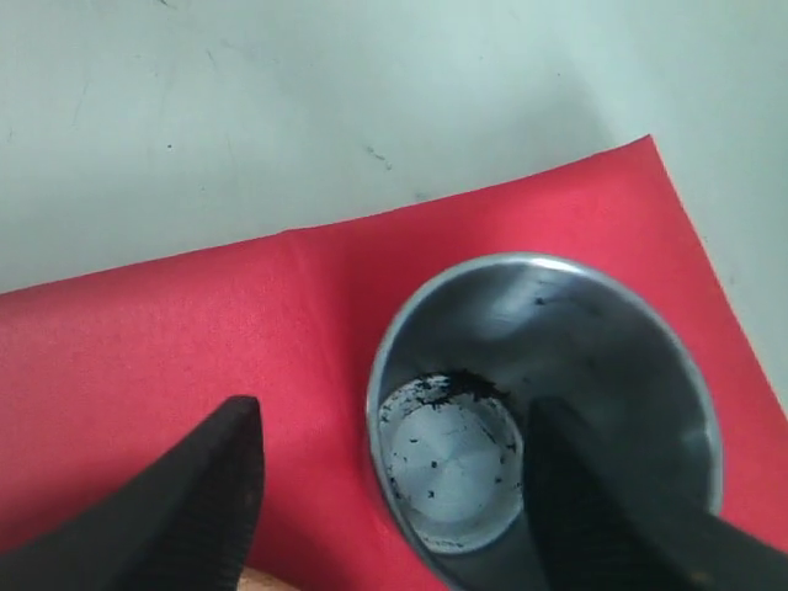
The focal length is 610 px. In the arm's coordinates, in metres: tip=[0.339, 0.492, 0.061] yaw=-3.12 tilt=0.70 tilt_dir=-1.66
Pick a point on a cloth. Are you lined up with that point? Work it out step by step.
Cloth: at (118, 357)
Spot straight below the gripper: (368, 457)
Error right in the picture ≈ -0.076 m
Error up in the picture ≈ 0.027 m
Picture right, in the arm's axes = (cos(yaw), sin(yaw)) = (cos(-3.12), sin(-3.12)) = (-1.000, -0.022)
Picture up, in the arm's axes = (-sin(yaw), cos(yaw)) = (0.022, -1.000)
Move = error right × picture right + error up × picture up = -0.076 × (-1.000, -0.022) + 0.027 × (0.022, -1.000) = (0.077, -0.025) m
New position = tip + move = (0.339, 0.492) + (0.077, -0.025) = (0.416, 0.467) m
Distance to move = √(0.077² + (-0.025)²) = 0.081 m
Lined up (within 0.02 m)? 0.081 ≥ 0.02, so no
